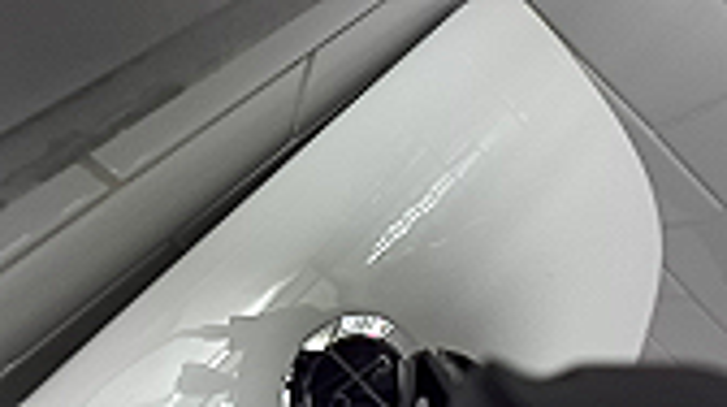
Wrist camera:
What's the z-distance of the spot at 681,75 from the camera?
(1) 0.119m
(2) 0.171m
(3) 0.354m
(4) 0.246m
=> 4
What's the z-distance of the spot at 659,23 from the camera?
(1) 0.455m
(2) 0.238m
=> 2
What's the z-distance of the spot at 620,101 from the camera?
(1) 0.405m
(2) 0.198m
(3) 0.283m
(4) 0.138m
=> 3
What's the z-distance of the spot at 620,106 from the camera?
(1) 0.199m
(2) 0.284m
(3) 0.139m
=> 2
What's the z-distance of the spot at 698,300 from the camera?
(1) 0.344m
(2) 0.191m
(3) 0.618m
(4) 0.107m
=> 1
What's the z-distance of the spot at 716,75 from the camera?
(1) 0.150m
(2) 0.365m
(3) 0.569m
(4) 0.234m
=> 4
